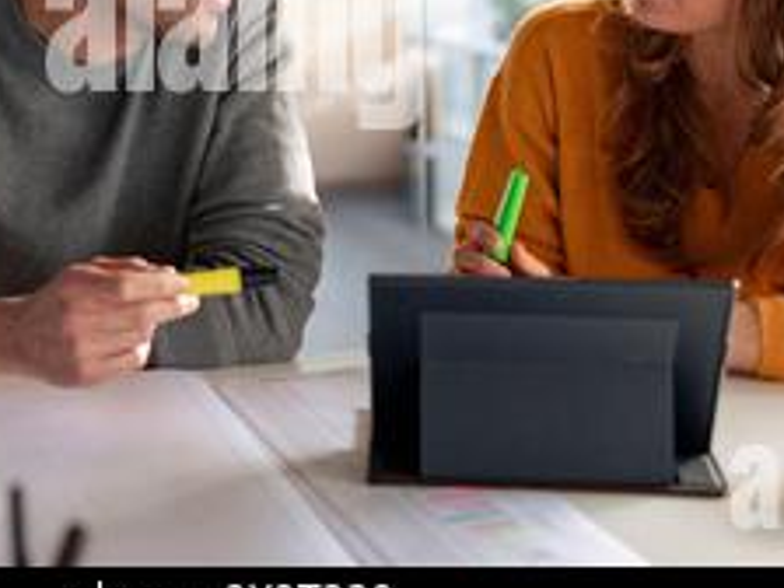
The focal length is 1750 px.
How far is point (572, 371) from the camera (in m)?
1.296
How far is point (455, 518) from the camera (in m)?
1.249
